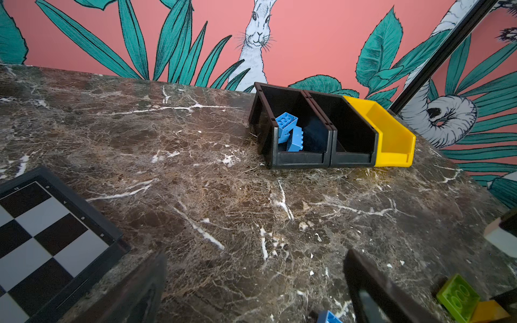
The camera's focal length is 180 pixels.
hmm, the blue lego at (295, 143)... left of my hand or right?
Answer: right
left shift needed to align gripper with the black plastic bin at (277, 100)?
Answer: No
How far must the end effector move forward until its tips are level with the checkerboard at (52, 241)? Report lengths in metres. Leave out the unit.
Answer: 0.052
For alignment with the lime green studded plastic brick, how should the TCP move sideways and vertically in the tool frame? Report lengths in metres.
Answer: right by 0.289 and down by 0.192
What's the camera's distance to the lime green studded plastic brick? Report lengths in metres. Leave out the unit.
Answer: 0.254
Horizontal alignment with the checkerboard requires moving which way, left or right?
Answer: left
